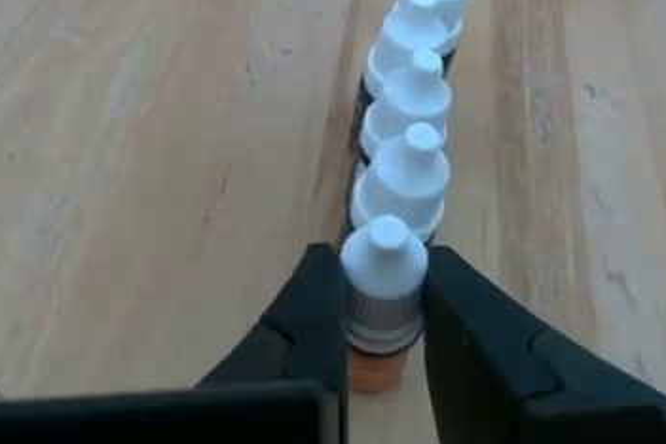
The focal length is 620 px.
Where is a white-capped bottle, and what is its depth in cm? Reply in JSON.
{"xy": [401, 186], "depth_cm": 10.5}
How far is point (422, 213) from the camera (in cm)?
10.8
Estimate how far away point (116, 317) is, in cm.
12.9
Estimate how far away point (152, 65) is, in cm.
17.5
